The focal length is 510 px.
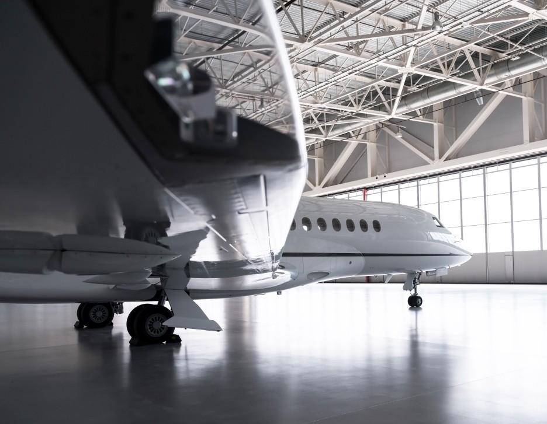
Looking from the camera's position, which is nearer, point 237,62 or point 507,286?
point 237,62

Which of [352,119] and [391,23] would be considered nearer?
[391,23]

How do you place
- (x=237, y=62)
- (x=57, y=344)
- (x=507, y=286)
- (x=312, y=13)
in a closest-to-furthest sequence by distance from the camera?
(x=237, y=62)
(x=57, y=344)
(x=312, y=13)
(x=507, y=286)

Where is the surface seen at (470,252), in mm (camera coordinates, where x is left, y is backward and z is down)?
(-5714, -14680, 1189)

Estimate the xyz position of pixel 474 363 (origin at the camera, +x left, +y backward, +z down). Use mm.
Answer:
(-2425, -6086, 1830)

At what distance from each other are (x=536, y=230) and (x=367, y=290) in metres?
9.85

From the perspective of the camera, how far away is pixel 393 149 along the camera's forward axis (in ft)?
109

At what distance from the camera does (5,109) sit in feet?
5.47

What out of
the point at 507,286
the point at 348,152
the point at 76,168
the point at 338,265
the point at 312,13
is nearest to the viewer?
the point at 76,168

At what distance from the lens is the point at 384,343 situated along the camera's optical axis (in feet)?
25.6

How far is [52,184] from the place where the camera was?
230cm

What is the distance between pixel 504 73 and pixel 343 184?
1567cm

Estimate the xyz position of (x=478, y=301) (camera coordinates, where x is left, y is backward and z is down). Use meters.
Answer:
(-6.37, -15.71, 2.80)

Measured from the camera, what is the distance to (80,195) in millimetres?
2451

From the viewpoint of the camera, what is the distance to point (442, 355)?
6656mm

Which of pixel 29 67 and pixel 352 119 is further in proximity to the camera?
pixel 352 119

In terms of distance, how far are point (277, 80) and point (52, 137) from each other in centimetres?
92

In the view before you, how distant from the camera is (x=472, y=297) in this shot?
17.8m

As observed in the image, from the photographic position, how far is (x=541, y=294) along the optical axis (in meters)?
18.6

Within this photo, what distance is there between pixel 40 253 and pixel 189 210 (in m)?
2.37

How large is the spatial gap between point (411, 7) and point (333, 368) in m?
15.1

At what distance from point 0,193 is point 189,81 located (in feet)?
4.88

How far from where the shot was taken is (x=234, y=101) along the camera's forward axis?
205cm
